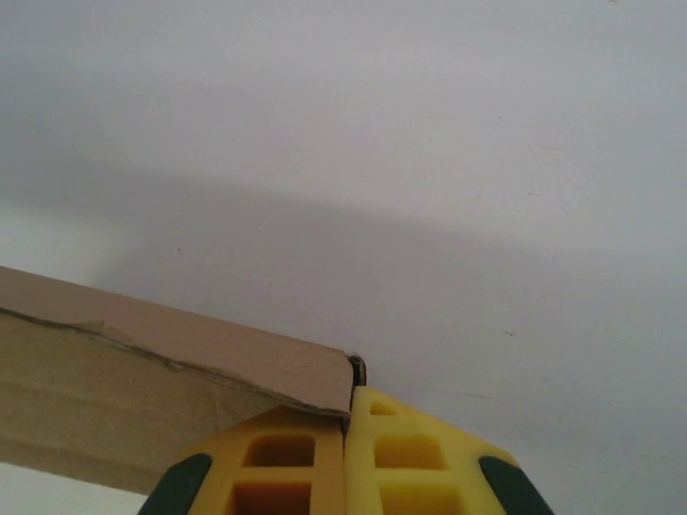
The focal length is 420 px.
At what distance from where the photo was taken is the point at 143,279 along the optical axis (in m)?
0.22

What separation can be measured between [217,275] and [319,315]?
2.31 inches

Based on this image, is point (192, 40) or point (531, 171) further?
point (192, 40)

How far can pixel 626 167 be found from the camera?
0.23 m

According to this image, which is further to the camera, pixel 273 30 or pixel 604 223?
pixel 273 30

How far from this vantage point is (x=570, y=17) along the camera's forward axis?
0.27m

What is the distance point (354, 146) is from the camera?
24.5cm

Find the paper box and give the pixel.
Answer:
(162,355)

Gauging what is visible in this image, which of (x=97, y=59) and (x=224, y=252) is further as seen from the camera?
(x=97, y=59)

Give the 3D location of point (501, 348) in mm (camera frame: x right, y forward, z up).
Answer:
(76, 204, -45)

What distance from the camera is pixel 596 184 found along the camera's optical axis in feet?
0.76

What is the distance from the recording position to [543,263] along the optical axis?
0.22 meters

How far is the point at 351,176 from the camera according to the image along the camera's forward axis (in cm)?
23.9

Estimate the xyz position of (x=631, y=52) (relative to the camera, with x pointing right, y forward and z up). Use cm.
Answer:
(18.1, 26.3, 13.0)

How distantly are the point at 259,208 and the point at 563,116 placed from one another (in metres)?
0.19

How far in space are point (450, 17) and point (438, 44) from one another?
25 mm

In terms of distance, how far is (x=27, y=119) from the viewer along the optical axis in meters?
0.26

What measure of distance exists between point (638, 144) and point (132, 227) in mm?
292
